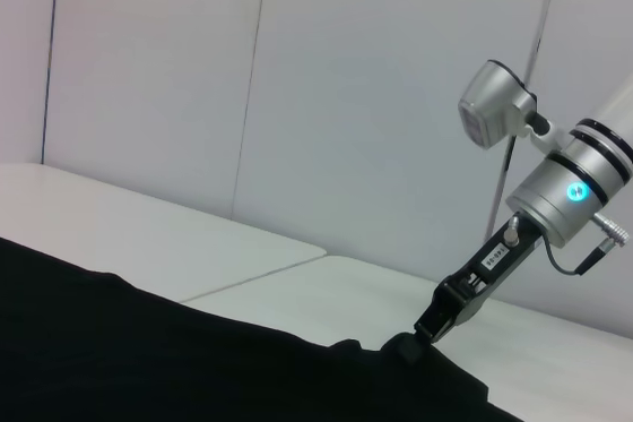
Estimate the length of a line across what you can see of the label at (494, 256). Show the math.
Real size ~ 2.1 cm
Edges: (484, 267), (504, 247)
Apparent size = sqrt((504 - 484)**2 + (267 - 247)**2) = 28 px
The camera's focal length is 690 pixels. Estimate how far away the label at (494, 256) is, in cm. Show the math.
Distance from the camera = focal length * real size / apparent size = 690 * 2.1 / 28 = 51.8 cm
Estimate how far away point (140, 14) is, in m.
1.005
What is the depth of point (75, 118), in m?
1.096
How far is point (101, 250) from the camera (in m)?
0.756
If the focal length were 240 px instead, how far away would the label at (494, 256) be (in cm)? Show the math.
Distance from the camera = focal length * real size / apparent size = 240 * 2.1 / 28 = 18.0 cm
